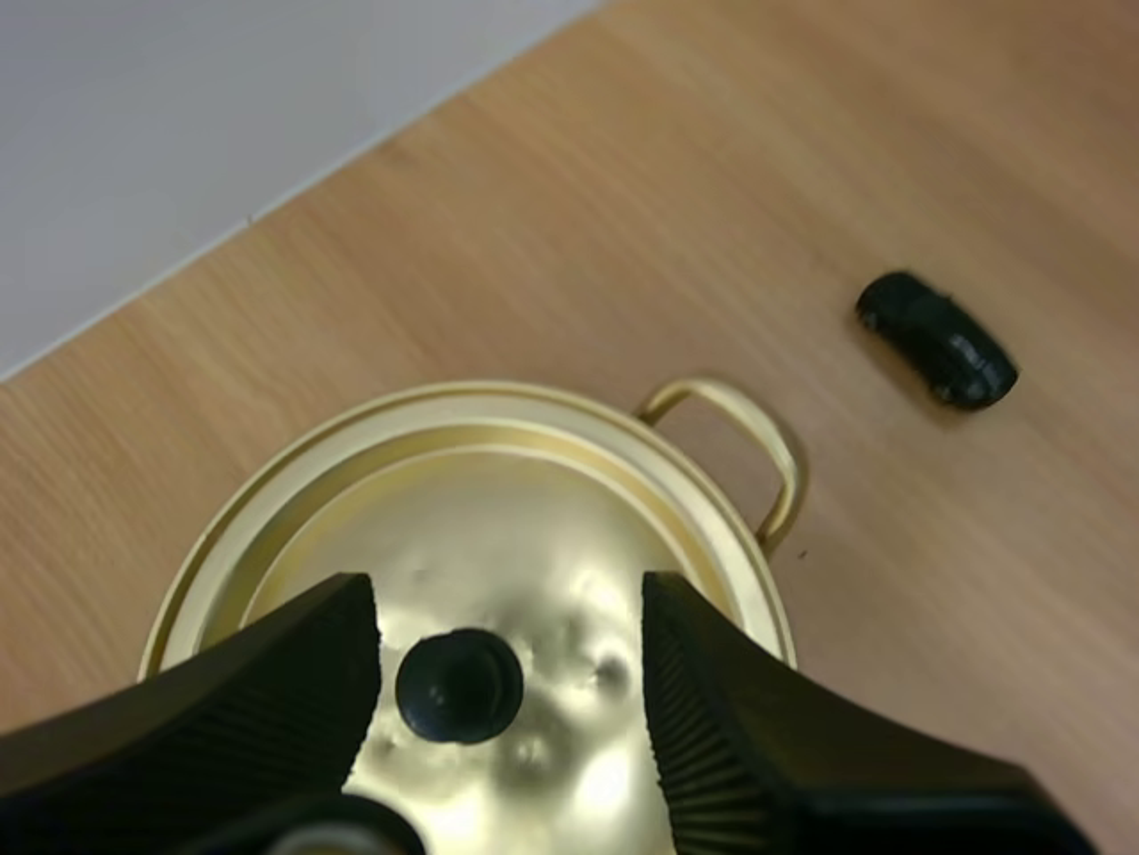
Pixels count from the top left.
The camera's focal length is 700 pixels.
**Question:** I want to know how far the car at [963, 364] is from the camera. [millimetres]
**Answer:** 267mm.

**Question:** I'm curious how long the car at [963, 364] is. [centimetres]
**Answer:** 6.7cm.

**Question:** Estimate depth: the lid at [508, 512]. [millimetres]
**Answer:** 199mm.

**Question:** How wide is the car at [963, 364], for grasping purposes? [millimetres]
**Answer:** 29mm.

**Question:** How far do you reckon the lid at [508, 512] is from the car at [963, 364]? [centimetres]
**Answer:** 18.9cm.

